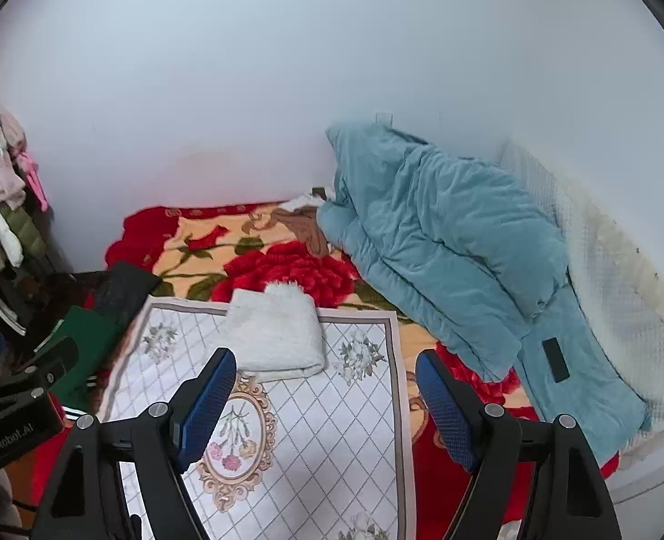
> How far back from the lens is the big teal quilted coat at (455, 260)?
Roughly 77.8 centimeters
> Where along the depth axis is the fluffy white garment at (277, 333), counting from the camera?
Roughly 88.4 centimeters
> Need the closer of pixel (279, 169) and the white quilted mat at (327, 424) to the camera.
The white quilted mat at (327, 424)
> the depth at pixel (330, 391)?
Roughly 74.3 centimeters
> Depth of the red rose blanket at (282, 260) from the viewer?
Roughly 114.7 centimeters
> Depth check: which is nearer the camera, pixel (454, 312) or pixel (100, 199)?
Pixel (454, 312)
